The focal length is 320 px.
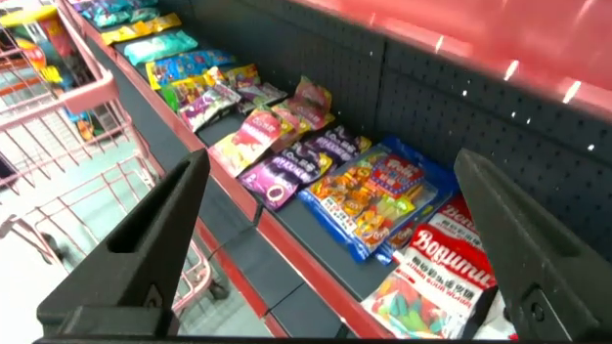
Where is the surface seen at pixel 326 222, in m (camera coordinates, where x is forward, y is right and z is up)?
(0.525, 0.033, -0.082)

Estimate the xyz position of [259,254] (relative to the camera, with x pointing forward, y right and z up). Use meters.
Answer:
(0.978, -0.140, -0.252)

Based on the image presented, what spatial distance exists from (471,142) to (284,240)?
35.0cm

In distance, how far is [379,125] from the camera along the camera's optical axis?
2.236ft

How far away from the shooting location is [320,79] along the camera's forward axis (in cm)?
76.4

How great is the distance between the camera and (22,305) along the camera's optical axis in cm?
103.0

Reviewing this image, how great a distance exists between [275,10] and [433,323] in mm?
719

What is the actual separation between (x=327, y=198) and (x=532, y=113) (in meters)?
0.32

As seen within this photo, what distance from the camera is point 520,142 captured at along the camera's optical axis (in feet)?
1.53

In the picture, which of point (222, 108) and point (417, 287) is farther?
point (222, 108)

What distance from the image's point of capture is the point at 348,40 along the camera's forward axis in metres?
0.63

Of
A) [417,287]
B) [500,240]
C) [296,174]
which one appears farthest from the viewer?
[296,174]

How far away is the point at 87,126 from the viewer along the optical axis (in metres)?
0.53

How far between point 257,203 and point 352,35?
367 mm

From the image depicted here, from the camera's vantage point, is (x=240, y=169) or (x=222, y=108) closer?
(x=240, y=169)

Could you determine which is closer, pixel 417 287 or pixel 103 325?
pixel 103 325

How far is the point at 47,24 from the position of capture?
0.44 meters

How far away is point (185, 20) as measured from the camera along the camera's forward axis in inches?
48.30

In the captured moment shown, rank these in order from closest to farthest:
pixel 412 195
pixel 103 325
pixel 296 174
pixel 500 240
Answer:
pixel 103 325, pixel 500 240, pixel 412 195, pixel 296 174

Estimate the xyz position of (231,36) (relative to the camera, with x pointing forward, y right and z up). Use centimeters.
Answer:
(100.4, -23.3, 42.3)

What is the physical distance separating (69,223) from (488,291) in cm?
137.7

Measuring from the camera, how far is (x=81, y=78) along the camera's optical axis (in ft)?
1.62

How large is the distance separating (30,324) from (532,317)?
135.1 centimetres
